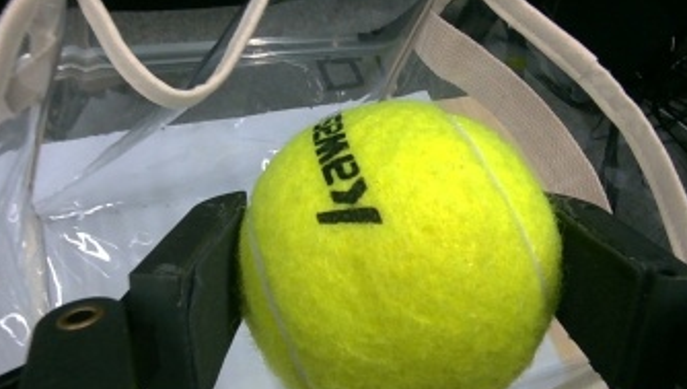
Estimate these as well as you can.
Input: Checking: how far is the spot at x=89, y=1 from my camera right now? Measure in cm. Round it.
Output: 16 centimeters.
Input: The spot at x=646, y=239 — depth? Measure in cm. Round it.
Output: 8 centimeters.
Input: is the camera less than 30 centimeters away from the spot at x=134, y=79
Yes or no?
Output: Yes.
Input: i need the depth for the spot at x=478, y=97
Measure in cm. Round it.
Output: 23 centimeters.
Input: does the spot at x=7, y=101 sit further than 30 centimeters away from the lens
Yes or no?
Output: No.
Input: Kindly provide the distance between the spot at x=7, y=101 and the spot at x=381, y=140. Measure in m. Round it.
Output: 0.13 meters.
